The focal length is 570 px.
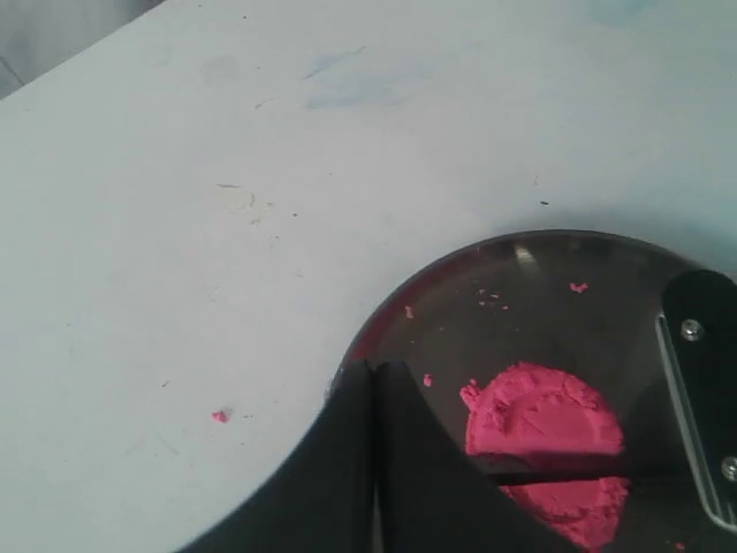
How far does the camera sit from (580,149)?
1.272ft

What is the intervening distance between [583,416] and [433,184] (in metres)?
0.179

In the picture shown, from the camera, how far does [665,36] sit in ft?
1.420

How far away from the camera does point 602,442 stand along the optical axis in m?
0.268

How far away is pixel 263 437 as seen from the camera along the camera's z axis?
31.5 cm

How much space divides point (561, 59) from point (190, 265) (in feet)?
1.026

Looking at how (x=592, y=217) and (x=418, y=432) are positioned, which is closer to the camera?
(x=418, y=432)

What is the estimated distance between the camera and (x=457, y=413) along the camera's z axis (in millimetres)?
296

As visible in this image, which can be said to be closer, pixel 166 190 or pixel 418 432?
pixel 418 432

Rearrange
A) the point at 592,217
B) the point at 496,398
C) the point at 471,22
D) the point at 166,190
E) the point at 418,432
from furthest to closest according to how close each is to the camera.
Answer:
the point at 471,22 > the point at 166,190 > the point at 592,217 > the point at 496,398 > the point at 418,432

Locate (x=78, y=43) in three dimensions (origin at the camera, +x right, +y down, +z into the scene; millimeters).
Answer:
(-290, -209, 576)

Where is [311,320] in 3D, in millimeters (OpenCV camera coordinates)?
(-34, 43, 347)

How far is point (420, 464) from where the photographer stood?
7.8 cm

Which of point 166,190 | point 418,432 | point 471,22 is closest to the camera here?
point 418,432

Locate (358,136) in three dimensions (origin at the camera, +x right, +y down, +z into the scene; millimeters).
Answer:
(-6, -85, 420)

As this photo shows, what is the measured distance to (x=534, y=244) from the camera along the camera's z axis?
335 mm

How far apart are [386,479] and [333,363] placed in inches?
10.18

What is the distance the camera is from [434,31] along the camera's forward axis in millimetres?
469

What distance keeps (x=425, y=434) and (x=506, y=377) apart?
0.725 feet

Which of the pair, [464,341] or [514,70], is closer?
[464,341]

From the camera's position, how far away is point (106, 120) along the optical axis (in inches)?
17.96

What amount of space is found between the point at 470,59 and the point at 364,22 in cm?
10.1

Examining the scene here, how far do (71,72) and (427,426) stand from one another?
513 mm
